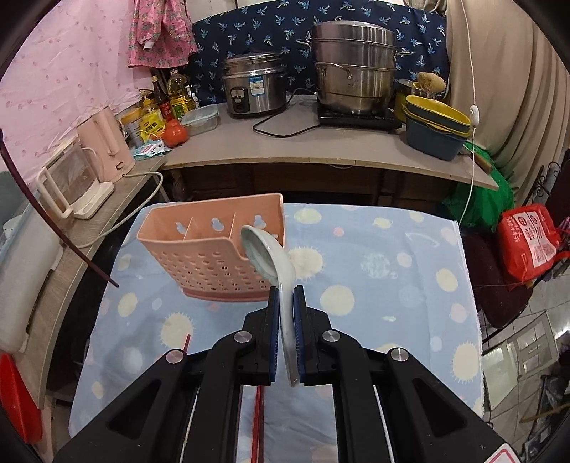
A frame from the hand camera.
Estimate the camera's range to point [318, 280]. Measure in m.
0.337 meters
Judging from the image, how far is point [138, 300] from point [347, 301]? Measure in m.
0.369 meters
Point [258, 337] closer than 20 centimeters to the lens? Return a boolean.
True
